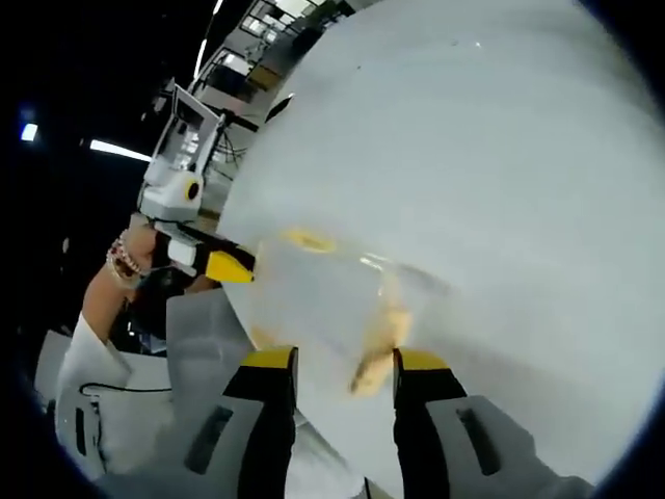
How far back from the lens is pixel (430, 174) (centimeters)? 19.6 centimeters
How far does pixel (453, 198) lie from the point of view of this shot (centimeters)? 17.6 centimeters
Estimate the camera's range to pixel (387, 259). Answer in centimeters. 21.2 centimeters
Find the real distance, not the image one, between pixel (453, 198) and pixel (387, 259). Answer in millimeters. 87 millimeters
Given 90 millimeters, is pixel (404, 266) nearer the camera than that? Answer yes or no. no
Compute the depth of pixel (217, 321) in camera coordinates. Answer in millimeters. 435 millimeters
